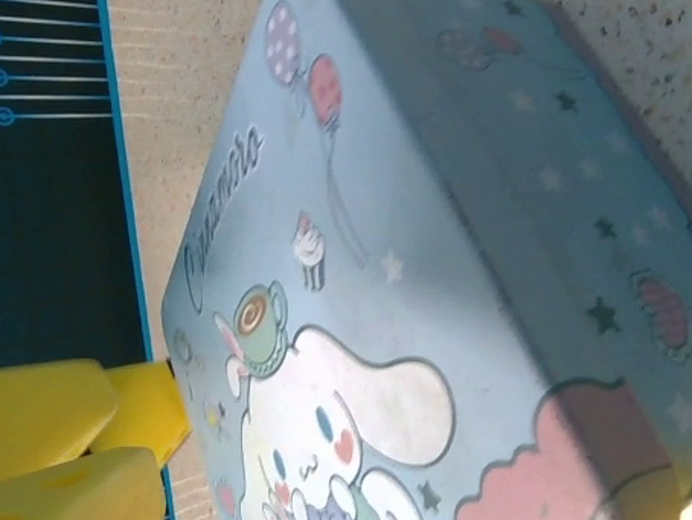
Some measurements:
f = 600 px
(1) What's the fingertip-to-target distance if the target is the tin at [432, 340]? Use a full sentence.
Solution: The gap from the gripper tips to the tin is around 0.8 inches.
